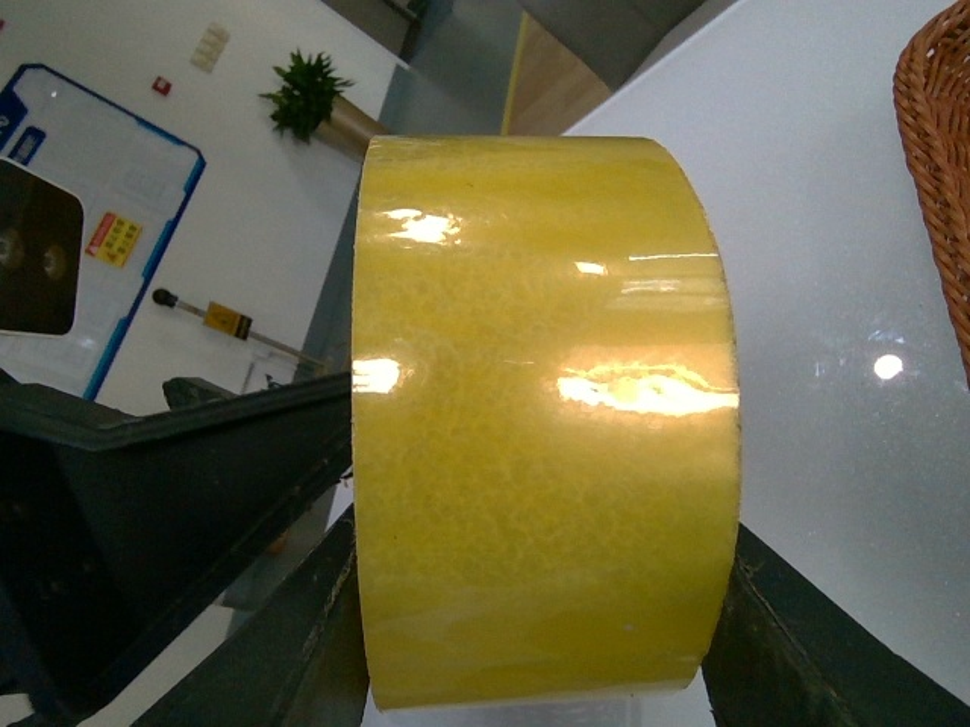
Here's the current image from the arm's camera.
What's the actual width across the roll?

Around 0.047 metres across.

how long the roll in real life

Roughly 0.083 metres at its longest.

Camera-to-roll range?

The roll sits about 0.073 metres away.

